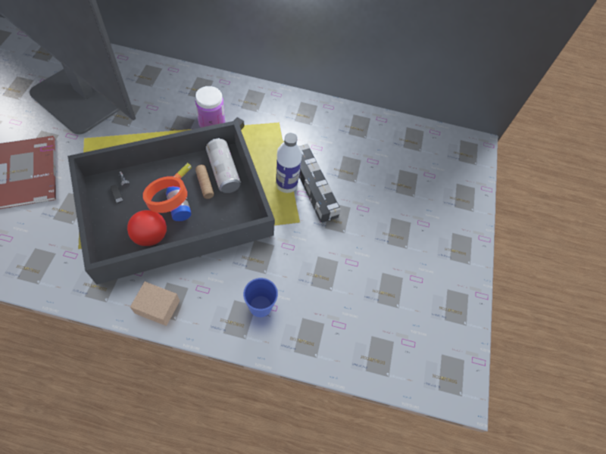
> How far away does the bottle @ (288,163) sit from the point where this was shot in centimetres? No need to be exact.
Around 103cm.
> Estimate depth: the can @ (223,166). (in centimetres) No need to be exact.
Around 109cm.
> Less than 200cm between the lens and the monitor @ (78,55)?
Yes.
> How much is the distance from the can @ (223,166) to the box @ (317,187) in centimetres? No need to be exact.
Around 23cm.
> If I drew a straight line from the monitor @ (78,55) to the bottle @ (288,163), how long would it be in centimetres? No need to be exact.
Around 52cm.
